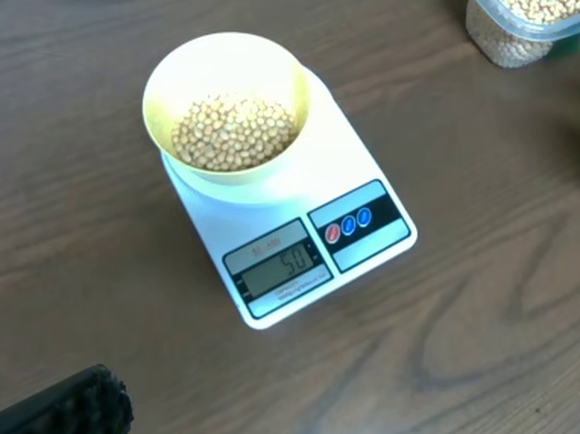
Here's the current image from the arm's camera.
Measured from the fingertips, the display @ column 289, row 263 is 28.3 cm away.
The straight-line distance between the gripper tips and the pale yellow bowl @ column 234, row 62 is 34.1 cm.
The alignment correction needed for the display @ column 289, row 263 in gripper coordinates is 5.5 cm left and 11.5 cm down.
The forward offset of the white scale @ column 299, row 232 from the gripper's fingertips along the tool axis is 26.9 cm.
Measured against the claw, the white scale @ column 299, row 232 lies left.
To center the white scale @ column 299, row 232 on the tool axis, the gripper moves 4.8 cm left and 9.8 cm down.
